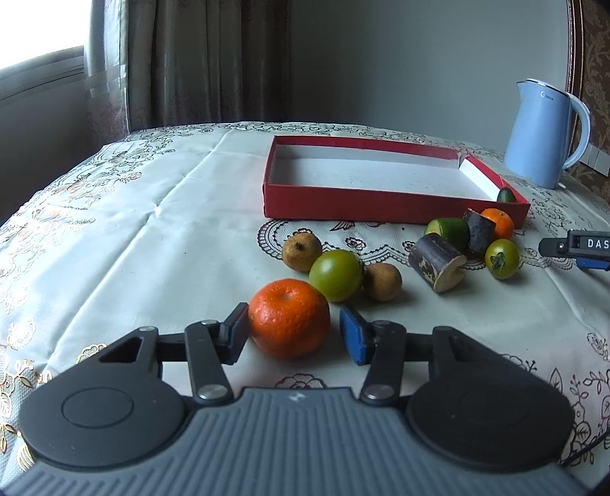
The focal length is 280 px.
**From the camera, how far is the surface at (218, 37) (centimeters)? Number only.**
73.1

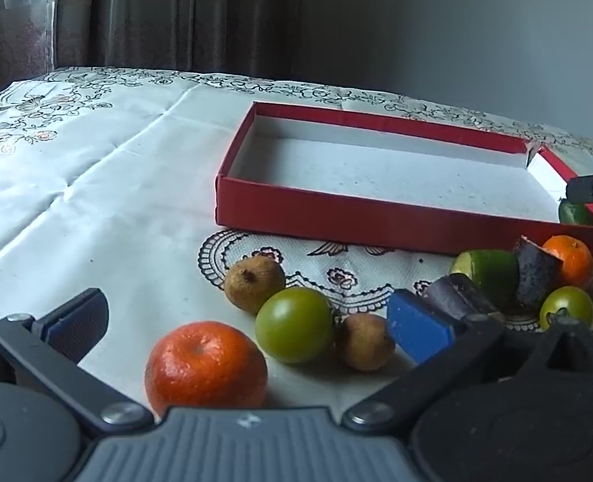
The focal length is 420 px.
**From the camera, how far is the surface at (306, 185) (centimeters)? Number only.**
32.7

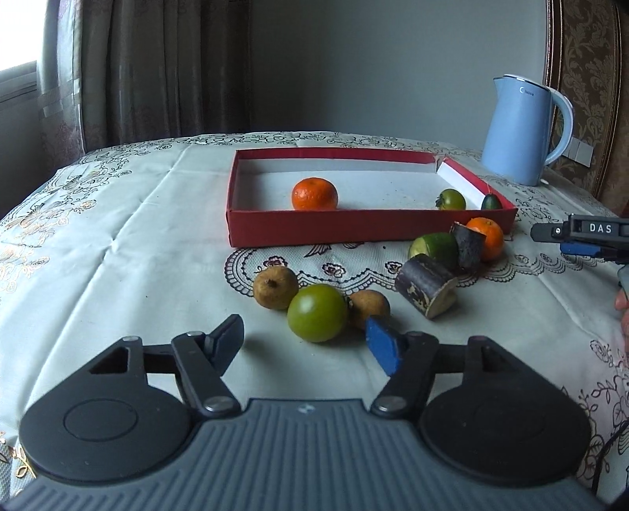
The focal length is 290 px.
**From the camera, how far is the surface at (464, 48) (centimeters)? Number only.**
80.5

